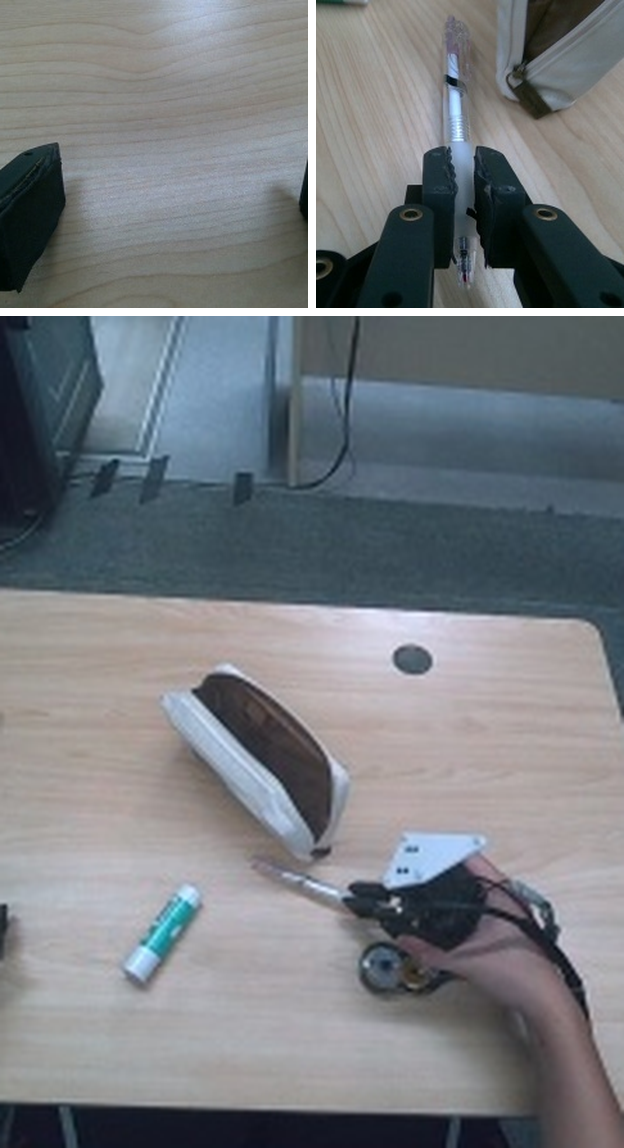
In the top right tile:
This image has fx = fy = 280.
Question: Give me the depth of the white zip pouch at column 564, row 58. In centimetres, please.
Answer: 12.1cm, roughly.

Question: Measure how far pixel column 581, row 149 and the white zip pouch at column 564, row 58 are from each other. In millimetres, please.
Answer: Approximately 47mm.

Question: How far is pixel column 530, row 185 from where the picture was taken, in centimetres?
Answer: It's 13.2cm away.

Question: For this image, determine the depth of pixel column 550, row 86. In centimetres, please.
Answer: Roughly 13.7cm from the viewpoint.

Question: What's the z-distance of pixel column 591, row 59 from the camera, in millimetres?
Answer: It's roughly 120mm from the lens.

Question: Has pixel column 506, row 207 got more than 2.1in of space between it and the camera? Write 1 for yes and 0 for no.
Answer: 1

